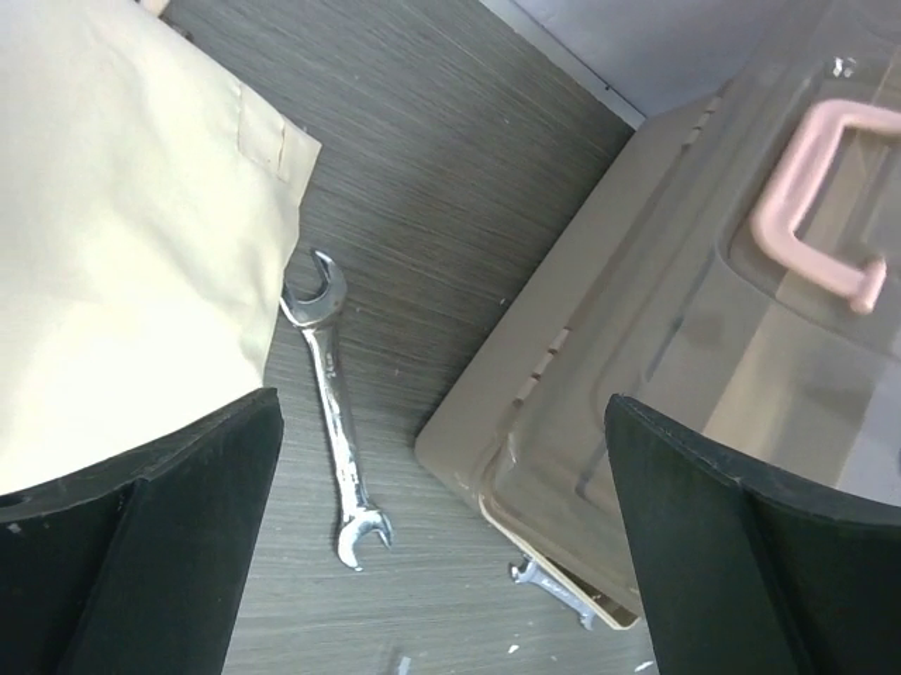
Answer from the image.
Query: How far apart sideways are the gripper tips and the wrench at 314,317, and in what direction in cm?
Result: 8.7 cm left.
Query: what's the forward distance to the wrench at 314,317 from the fingertips along the gripper's axis
Measure in cm.
Result: Roughly 15.6 cm.
